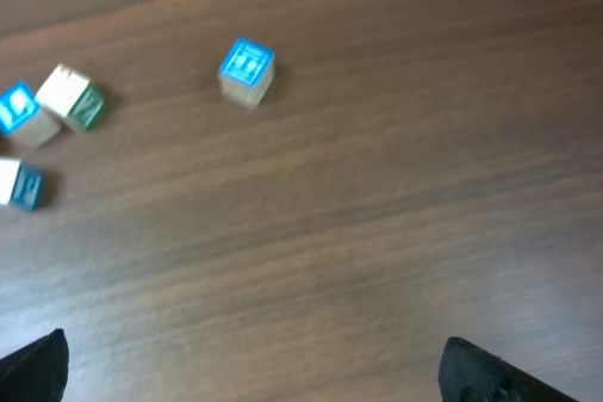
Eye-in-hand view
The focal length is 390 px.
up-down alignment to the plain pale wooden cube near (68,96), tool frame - up 0.032 metres
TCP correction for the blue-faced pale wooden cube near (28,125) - left 0.168 metres and up 0.012 metres
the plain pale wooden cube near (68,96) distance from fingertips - 0.261 metres
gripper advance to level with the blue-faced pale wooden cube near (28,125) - 0.211 metres
